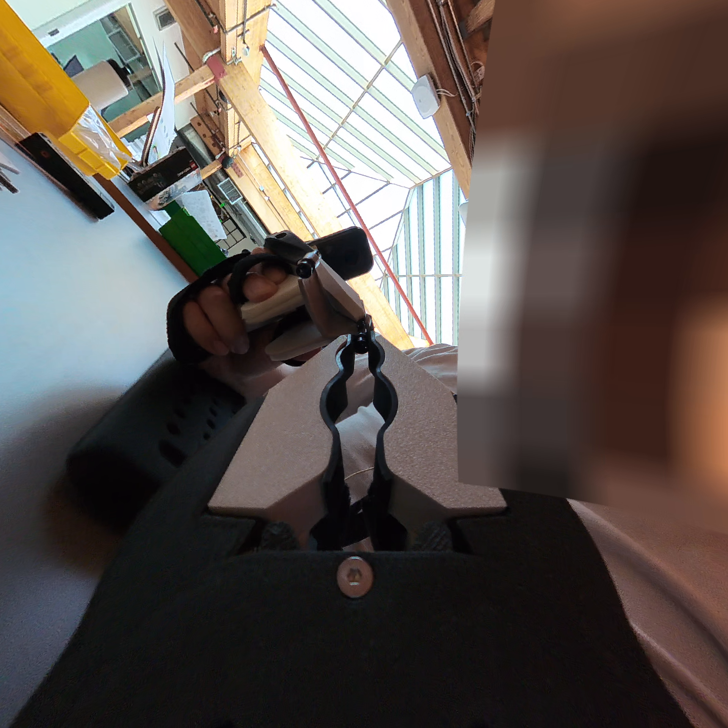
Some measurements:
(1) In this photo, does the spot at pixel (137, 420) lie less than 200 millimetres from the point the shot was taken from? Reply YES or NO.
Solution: YES
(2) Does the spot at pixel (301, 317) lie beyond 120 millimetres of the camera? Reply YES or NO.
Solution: YES
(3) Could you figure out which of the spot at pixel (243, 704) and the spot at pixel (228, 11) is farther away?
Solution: spot at pixel (228, 11)
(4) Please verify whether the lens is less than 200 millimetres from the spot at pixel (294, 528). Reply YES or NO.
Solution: YES
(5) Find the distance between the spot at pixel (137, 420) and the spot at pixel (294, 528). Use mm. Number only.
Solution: 124
